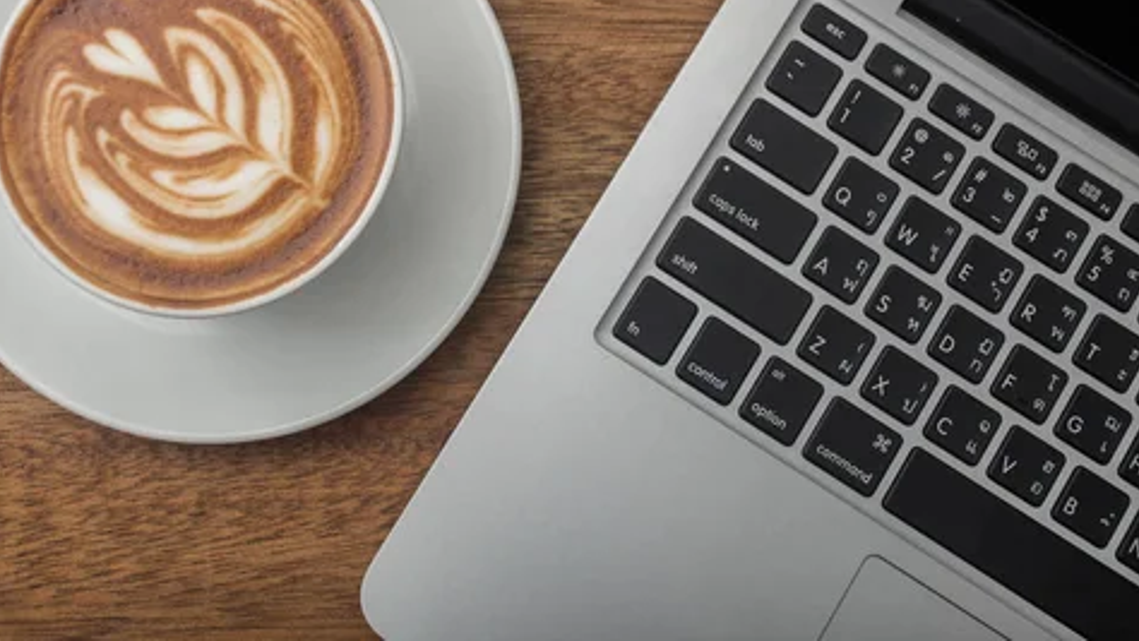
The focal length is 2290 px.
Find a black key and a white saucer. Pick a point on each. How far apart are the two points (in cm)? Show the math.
Black key: at (734, 282), depth ≈ 58.5 cm
White saucer: at (279, 334), depth ≈ 59.7 cm
Gap in the image plane ≈ 11.8 cm
Depth gap = 59.7 − 58.5 = 1.2 cm
Total distance = √(gap in the image plane² + depth gap²) = √(11.8² + 1.2²) = 11.9 cm
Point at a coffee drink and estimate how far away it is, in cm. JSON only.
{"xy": [193, 111], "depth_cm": 57.0}
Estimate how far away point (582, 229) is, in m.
0.595
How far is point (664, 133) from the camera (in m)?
0.596
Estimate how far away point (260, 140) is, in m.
0.572
